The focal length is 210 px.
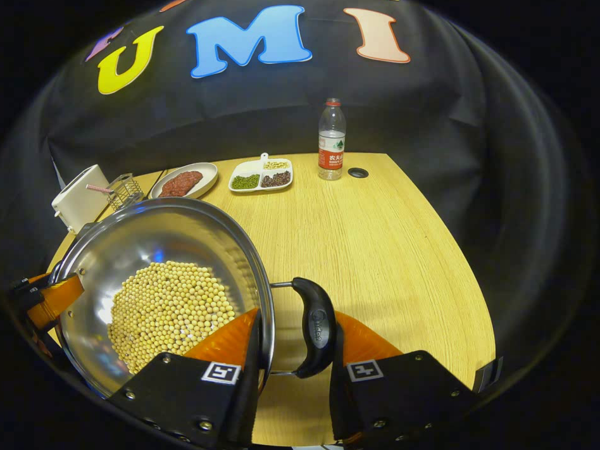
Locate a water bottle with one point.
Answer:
(331,140)

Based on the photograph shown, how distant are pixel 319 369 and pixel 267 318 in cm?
4.8

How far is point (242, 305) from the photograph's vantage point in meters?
0.167

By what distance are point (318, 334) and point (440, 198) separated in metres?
0.768

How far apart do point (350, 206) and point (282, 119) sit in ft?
1.199

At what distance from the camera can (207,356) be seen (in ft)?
0.231

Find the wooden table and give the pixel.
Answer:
[382, 243]

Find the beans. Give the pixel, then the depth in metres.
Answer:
[170,312], 0.162 metres

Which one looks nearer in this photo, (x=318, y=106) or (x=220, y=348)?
(x=220, y=348)

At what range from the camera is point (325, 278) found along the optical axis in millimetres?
287

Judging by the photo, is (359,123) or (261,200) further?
(359,123)

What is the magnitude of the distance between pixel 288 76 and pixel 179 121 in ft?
1.213

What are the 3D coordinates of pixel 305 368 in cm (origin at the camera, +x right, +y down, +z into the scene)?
(0.4, 9.3, 9.0)

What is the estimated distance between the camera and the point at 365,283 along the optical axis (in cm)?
27.5

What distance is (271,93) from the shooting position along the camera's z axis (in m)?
0.465

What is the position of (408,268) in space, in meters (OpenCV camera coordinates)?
(0.175, 0.077, 0.289)

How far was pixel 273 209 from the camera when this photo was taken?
1.363 ft

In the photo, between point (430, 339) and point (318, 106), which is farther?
point (318, 106)

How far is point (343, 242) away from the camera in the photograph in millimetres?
339

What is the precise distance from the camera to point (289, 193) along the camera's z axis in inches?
18.01
